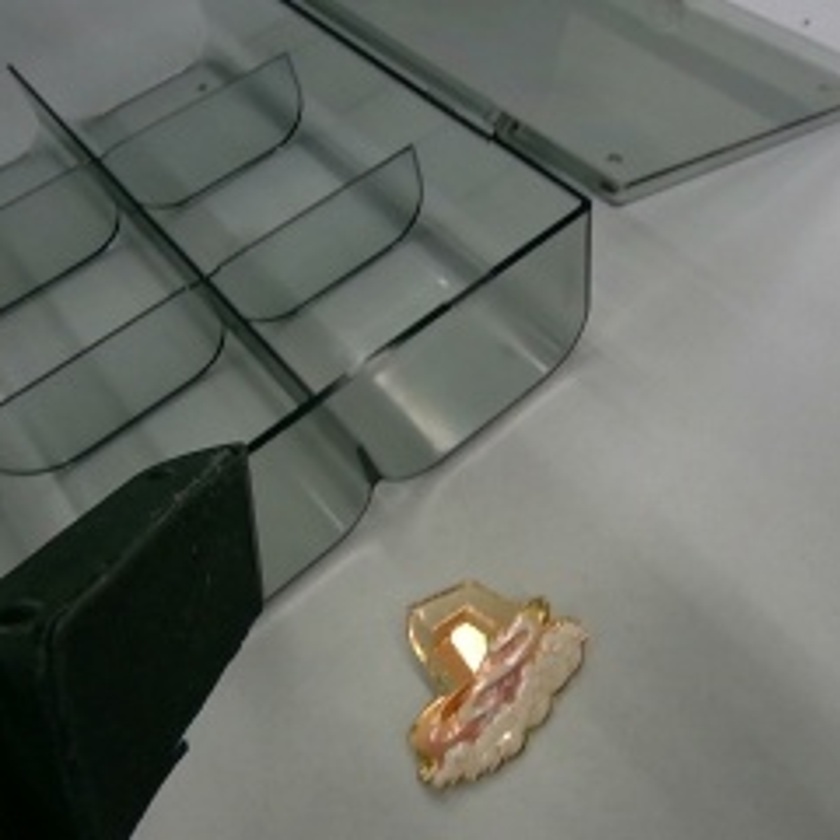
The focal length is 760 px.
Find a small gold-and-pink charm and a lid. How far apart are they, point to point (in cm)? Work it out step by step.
Small gold-and-pink charm: at (498, 652), depth ≈ 13.7 cm
Lid: at (635, 92), depth ≈ 22.8 cm
Difference in the image plane ≈ 14.5 cm
Depth difference = 22.8 − 13.7 = 9.1 cm
Distance = √(difference in the image plane² + depth difference²) = √(14.5² + 9.1²) = 17.1 cm
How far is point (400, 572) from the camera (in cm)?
15.4
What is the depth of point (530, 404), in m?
0.173
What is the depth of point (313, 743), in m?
0.138
